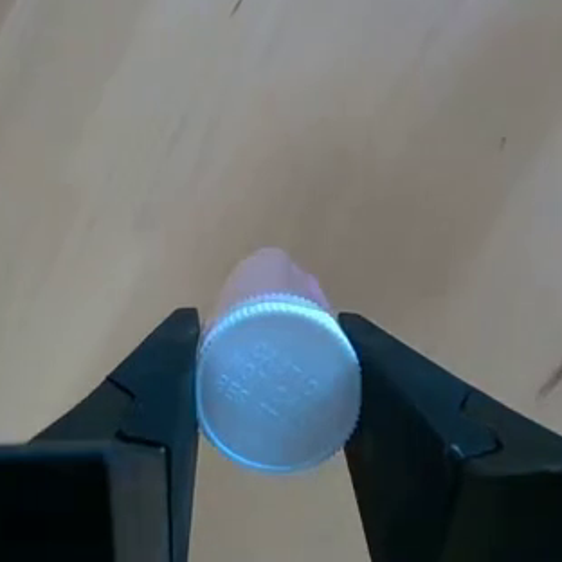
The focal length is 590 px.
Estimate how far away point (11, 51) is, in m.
0.219
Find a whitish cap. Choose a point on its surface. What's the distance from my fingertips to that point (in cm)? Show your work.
Where the fingertips would meet: pixel (277, 345), depth ≈ 11.0 cm
Whitish cap: pixel (271, 386), depth ≈ 8.9 cm
Forward = object depth − fingertip depth = 8.9 − 11.0 = -2.1 cm
Right of the fingertips ≈ -0.3 cm
Down from the fingertips ≈ 0.3 cm
Straight-line distance = √(forward² + right² + down²) = √((-2.1)² + (-0.3)² + 0.3²) = 2.1 cm
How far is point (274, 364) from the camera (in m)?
0.089
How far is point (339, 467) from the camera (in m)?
0.217
